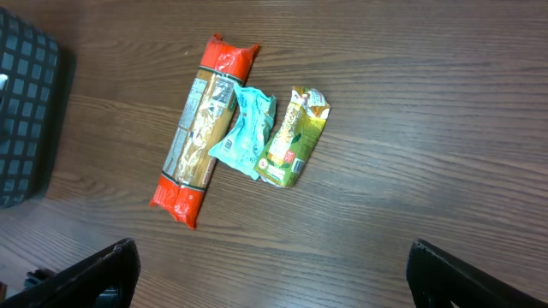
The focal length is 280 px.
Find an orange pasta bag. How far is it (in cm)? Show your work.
Position in the image: (227, 60)
Edge pixels: (172, 216), (232, 46)
Span in pixels = √((232 - 172)² + (216 - 46)²) = 180 px
Physical span ≈ 28.1 cm
Depth = focal length × physical span / span in pixels = 280 × 28.1 / 180 = 43.7 cm
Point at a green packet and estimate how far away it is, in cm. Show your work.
Position in the image: (284, 156)
Edge pixels: (271, 182), (317, 90)
Span in pixels = √((317 - 271)² + (182 - 90)²) = 103 px
Physical span ≈ 13.9 cm
Depth = focal length × physical span / span in pixels = 280 × 13.9 / 103 = 37.8 cm
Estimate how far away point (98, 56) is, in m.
0.576
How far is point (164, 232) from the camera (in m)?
0.471
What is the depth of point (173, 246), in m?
0.462
